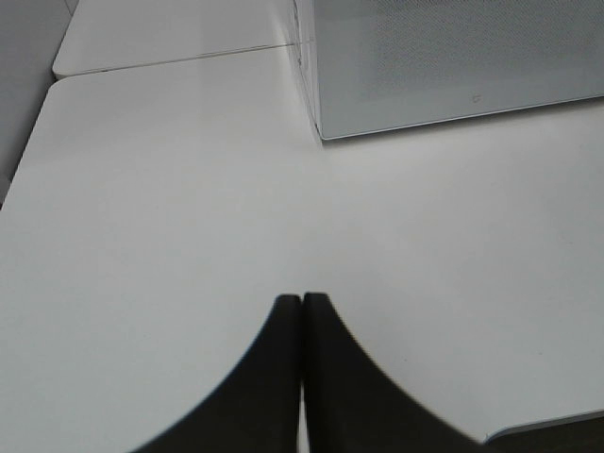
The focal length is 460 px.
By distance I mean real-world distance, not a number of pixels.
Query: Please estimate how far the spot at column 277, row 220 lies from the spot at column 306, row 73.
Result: ~7.0 in
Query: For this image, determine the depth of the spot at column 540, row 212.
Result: ~16.9 in
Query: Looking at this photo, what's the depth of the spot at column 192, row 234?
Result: ~17.9 in
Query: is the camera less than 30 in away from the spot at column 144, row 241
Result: yes
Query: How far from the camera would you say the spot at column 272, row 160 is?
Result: ~20.3 in
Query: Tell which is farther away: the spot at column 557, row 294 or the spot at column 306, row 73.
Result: the spot at column 306, row 73
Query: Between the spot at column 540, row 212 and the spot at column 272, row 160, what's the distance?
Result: ~10.7 in
